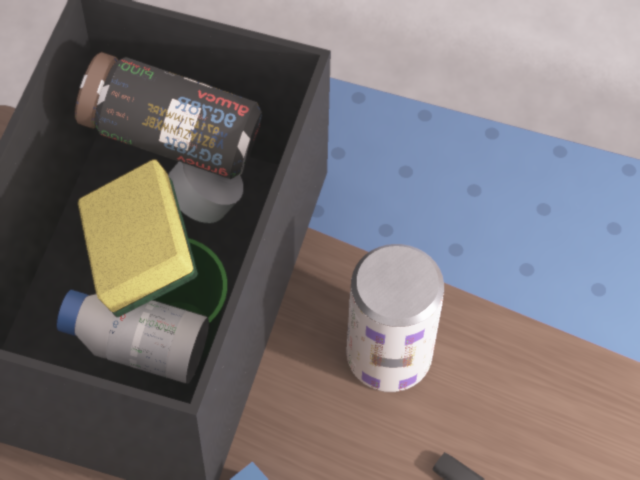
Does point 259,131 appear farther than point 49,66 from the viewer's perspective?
Yes

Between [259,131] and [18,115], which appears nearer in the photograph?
[18,115]

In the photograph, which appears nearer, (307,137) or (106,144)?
(307,137)

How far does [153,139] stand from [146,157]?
162mm

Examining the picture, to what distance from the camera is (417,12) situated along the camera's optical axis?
2.29 m

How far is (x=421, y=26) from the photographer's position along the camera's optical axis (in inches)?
89.56

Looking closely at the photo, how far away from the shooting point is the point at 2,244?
111.0cm

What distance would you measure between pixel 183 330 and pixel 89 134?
272 millimetres

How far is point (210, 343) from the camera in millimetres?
1150

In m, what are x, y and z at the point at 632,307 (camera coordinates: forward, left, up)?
(1.201, -0.247, -0.053)

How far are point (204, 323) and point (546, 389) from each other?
0.28 meters

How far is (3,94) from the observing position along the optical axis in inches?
86.85

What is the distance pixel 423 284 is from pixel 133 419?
0.735 ft

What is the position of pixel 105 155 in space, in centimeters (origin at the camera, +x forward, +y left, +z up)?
(125.8, 17.8, 7.0)

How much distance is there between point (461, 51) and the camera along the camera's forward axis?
2.25m

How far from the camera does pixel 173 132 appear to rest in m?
1.09

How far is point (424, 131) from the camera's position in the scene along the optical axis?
128.0 centimetres

